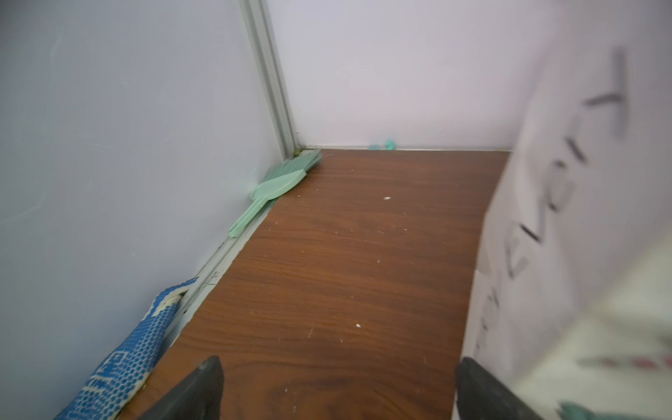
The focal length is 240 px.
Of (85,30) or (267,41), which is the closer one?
(85,30)

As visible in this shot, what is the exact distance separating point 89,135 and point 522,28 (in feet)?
1.679

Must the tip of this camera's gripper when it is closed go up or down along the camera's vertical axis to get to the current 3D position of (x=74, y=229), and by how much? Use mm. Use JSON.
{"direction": "up", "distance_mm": 45}

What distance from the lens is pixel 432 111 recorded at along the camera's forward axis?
0.410 m

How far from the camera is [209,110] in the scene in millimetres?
333

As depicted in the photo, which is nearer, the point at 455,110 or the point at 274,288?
the point at 274,288

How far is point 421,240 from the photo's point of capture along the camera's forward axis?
25.9 centimetres

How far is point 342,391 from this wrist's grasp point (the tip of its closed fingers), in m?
0.093

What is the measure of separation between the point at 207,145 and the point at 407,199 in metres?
0.290

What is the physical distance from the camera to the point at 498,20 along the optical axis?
31.4 cm

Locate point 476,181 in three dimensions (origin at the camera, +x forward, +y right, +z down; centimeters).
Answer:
(32.3, 19.3, -5.2)

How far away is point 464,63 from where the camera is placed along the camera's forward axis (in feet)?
1.162

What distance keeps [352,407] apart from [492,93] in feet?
1.434

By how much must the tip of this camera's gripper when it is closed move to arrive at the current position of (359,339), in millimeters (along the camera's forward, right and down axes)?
(95, 19, 38)

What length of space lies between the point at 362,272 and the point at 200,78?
1.047 feet

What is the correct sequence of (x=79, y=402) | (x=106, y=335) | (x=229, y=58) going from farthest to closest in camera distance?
(x=229, y=58)
(x=106, y=335)
(x=79, y=402)

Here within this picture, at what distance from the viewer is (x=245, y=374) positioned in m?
0.184

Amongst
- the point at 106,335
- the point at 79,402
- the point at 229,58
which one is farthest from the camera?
the point at 229,58

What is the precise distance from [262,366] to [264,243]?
0.138 meters

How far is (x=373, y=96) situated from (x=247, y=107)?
0.221 m

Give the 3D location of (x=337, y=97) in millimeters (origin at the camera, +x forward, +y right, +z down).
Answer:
(444, 3, -220)

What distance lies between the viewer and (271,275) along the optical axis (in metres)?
0.255

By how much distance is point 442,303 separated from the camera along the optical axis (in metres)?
0.203

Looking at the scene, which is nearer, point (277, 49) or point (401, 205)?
point (401, 205)

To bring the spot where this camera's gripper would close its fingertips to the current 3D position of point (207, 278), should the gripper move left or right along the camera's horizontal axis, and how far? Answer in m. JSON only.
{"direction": "left", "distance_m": 0.153}

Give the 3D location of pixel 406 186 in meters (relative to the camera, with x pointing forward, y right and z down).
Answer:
(0.338, 0.102, -0.048)

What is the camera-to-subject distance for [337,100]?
0.445 meters
